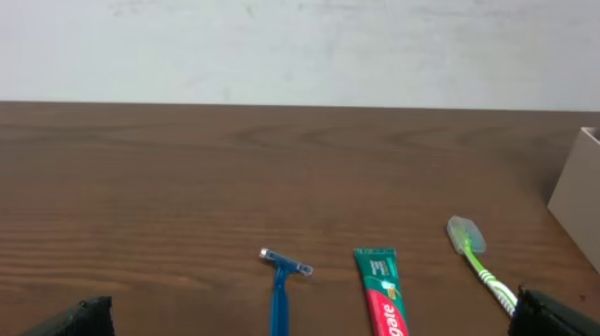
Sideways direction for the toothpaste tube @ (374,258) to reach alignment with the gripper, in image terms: left.
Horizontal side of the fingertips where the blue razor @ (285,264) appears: left
